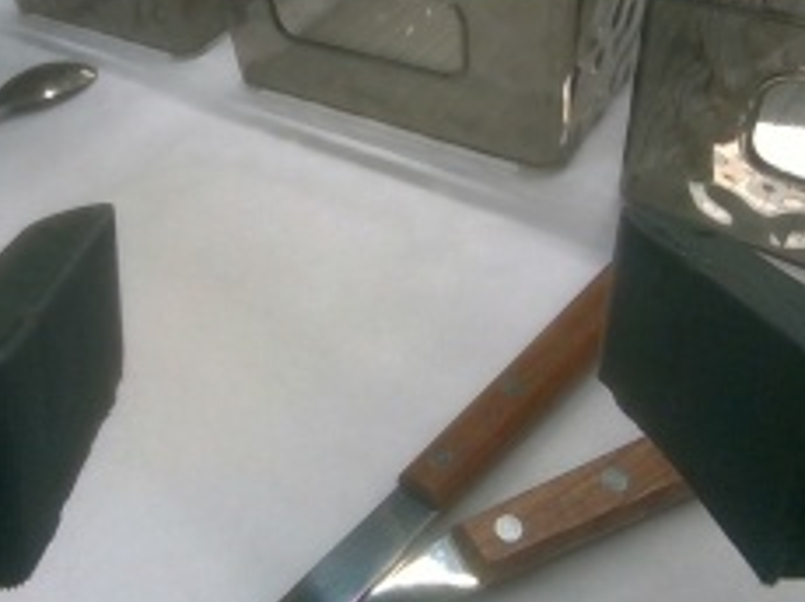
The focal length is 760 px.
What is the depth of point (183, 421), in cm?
21.5
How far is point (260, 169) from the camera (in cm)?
29.4
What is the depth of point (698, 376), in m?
0.082
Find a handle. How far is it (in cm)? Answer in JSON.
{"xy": [544, 372], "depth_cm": 19.3}
